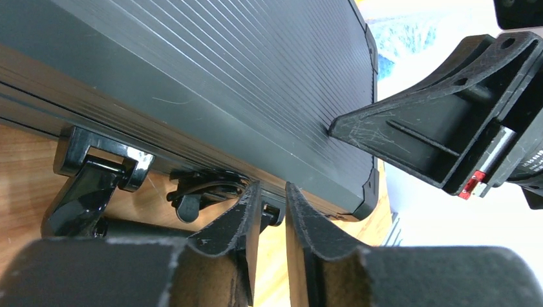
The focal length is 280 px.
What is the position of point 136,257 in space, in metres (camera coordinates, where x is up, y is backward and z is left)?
(-0.012, -0.033, 0.016)

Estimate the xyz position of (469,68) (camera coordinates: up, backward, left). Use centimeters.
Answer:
(5.2, -16.7, -12.1)

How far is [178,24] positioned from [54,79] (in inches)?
1.65

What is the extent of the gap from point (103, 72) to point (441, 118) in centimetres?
18.2

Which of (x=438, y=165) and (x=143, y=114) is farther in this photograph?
(x=438, y=165)

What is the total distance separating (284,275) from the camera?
0.297m

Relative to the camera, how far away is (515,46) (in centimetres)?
15.2

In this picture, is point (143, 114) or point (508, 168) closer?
point (143, 114)

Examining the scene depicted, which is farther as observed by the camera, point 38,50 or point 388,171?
point 388,171

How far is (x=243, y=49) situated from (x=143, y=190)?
116 millimetres

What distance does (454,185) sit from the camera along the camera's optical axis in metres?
0.171

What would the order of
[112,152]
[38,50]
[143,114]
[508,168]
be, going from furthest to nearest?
[508,168]
[112,152]
[143,114]
[38,50]

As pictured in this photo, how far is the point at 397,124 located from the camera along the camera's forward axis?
176 mm

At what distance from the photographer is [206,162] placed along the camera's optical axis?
14.1 cm

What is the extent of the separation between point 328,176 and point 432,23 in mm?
411

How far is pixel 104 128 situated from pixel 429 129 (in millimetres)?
180

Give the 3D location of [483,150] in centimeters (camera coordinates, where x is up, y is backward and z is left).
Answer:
(0.2, -16.2, -12.6)

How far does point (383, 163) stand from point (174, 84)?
634 millimetres

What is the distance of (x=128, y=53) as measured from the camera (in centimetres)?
8.3

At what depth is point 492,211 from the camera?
2.048 feet

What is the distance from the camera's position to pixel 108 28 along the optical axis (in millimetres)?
78

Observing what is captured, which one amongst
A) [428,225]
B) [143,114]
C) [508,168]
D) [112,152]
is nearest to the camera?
[143,114]

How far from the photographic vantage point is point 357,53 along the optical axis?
0.871 feet
